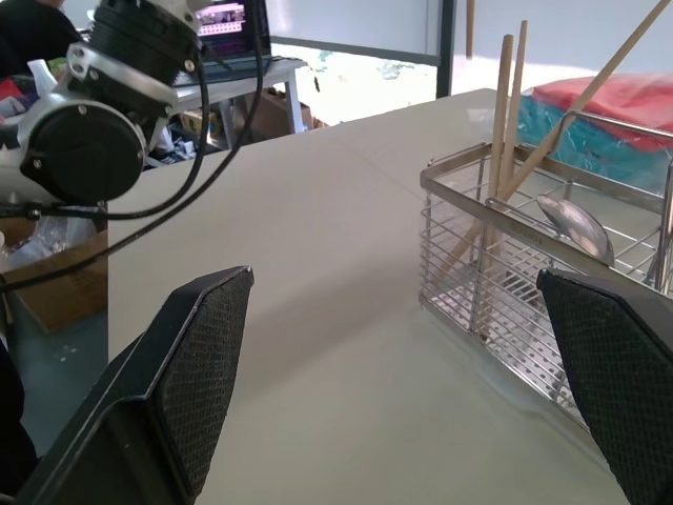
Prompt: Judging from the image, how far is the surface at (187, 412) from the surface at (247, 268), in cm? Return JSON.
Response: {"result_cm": 4.3}

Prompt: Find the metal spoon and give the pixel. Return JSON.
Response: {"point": [574, 224]}

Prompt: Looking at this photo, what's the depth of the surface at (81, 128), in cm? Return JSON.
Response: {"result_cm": 24.4}

